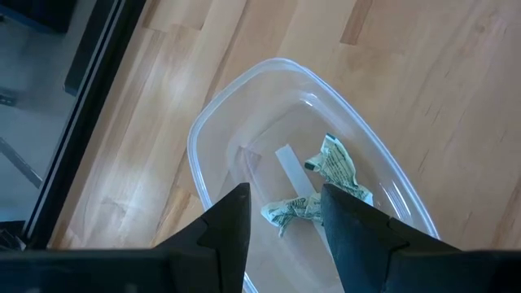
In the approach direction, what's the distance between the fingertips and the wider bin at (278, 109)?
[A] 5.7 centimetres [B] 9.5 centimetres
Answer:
B
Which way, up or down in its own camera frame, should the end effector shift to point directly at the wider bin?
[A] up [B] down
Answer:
A
